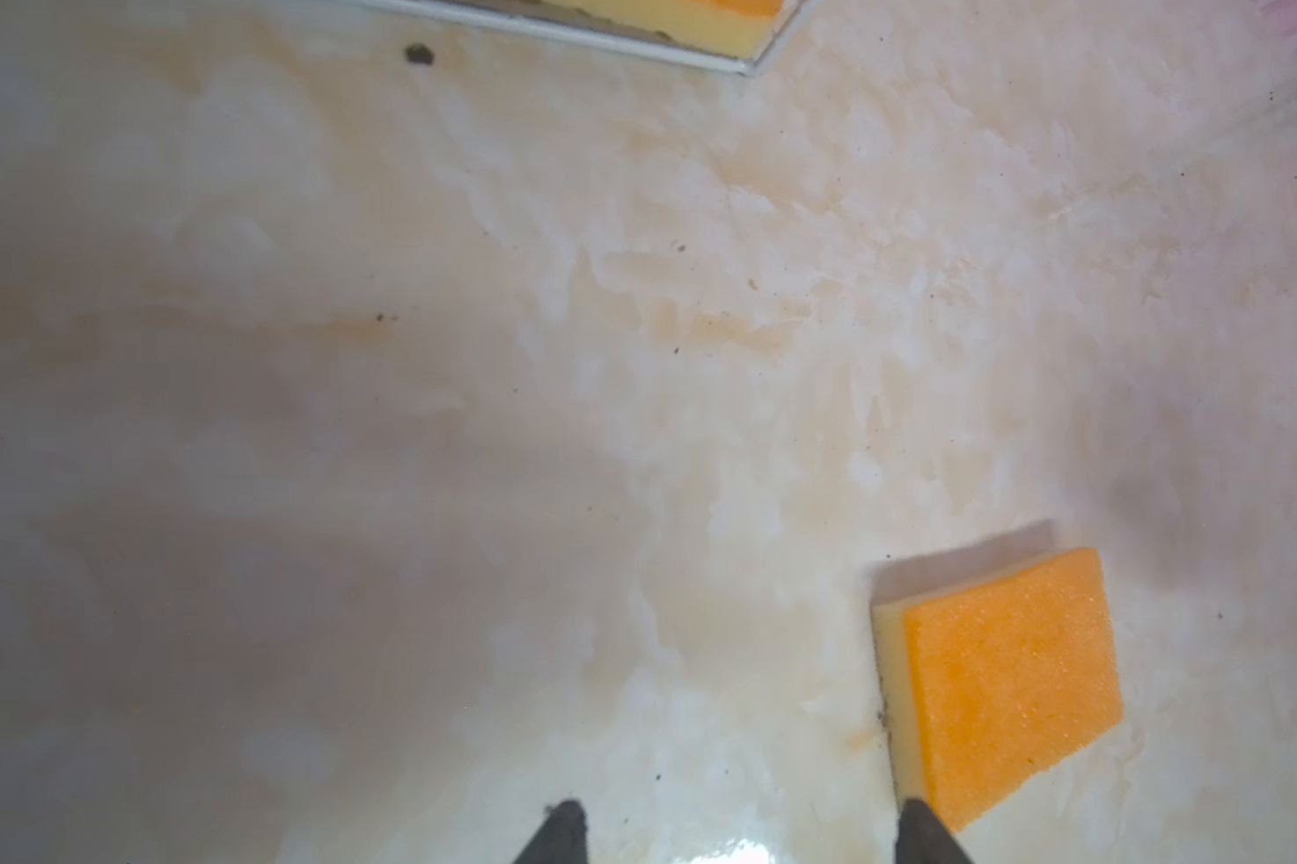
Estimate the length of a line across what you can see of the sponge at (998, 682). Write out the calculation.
Real size ≈ 7.2 cm
Edges: (982, 579), (1016, 788)
Size in the image = sqrt((1016 - 982)^2 + (788 - 579)^2) = 212 px
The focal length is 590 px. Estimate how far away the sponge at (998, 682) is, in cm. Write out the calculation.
Distance = focal length * real size / size in the image = 590 * 7.2 / 212 = 20.0 cm
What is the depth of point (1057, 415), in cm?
27.7
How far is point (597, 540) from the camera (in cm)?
15.9
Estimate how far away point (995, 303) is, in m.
0.259
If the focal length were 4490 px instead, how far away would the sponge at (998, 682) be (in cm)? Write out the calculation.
Distance = focal length * real size / size in the image = 4490 * 7.2 / 212 = 152.5 cm
